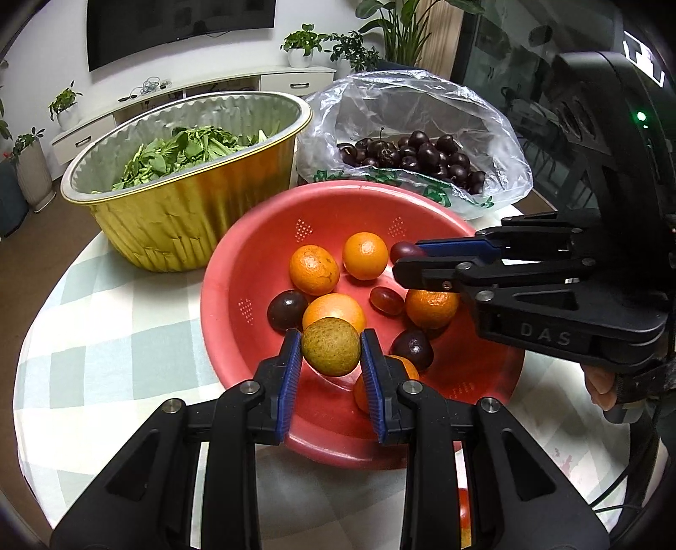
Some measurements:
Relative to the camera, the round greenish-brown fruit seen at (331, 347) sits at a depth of 105 millimetres.
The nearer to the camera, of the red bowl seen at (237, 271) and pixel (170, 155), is the red bowl seen at (237, 271).
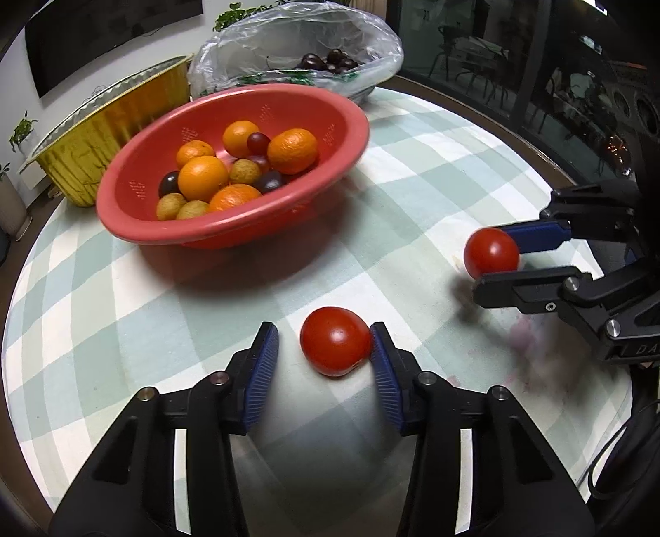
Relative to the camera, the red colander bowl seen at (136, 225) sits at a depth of 97 millimetres.
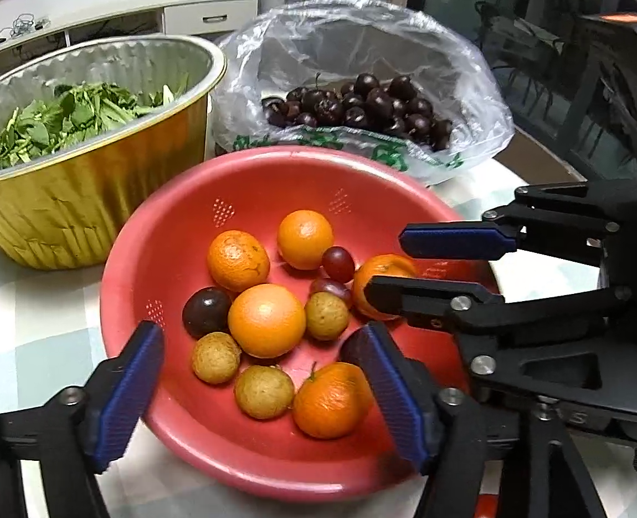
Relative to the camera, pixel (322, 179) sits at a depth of 215 millimetres.
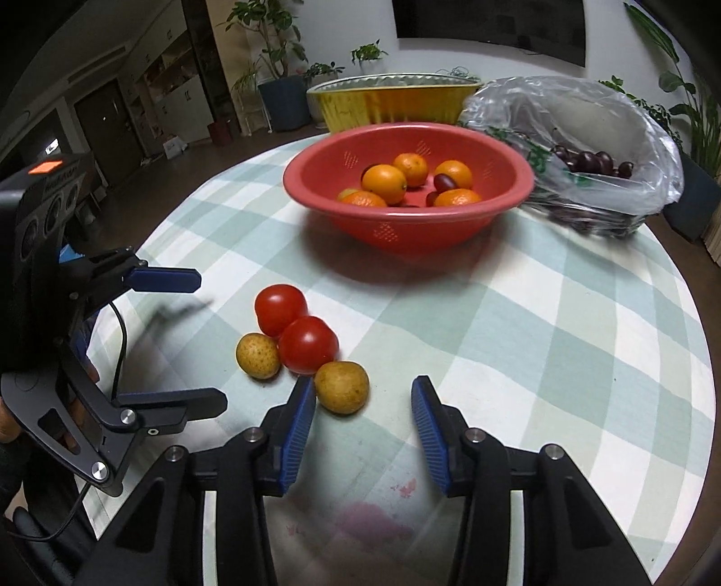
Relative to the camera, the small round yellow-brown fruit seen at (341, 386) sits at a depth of 121 millimetres.
